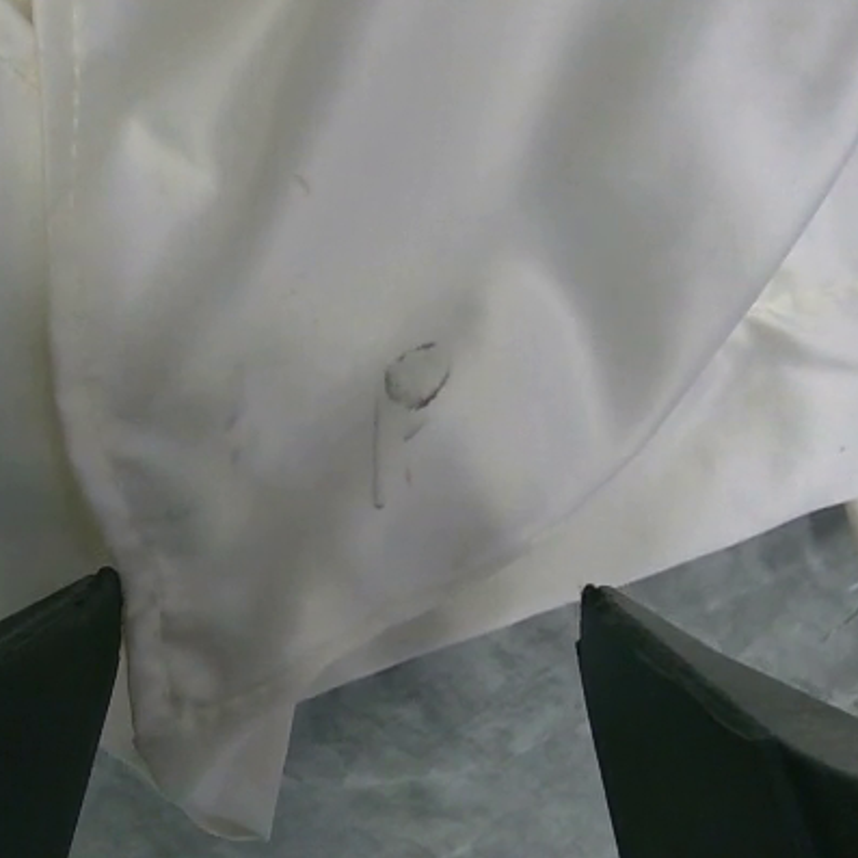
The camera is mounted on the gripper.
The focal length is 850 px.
How far should you strafe to line up with the fabric at pixel x=387, y=307 in cm? -> right 0.6 centimeters
What depth does the camera see the fabric at pixel x=387, y=307 at in cm? -> about 14.9 centimeters
